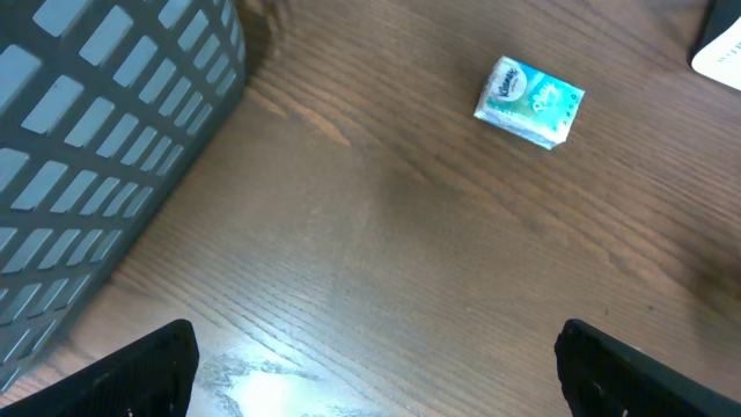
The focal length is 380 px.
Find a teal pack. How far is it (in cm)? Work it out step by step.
Position in the image: (528, 103)
Opposite edges: (487, 84), (572, 122)
Size in the image = sqrt((572 - 487)^2 + (122 - 84)^2) = 93 px
True size ≈ 7.5 cm
Distance from the camera = focal length * true size / size in the image = 380 * 7.5 / 93 = 30.6 cm
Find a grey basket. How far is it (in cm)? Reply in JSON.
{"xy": [122, 70], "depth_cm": 17.7}
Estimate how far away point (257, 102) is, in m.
0.33
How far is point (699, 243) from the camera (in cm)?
32.4
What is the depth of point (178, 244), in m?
0.31
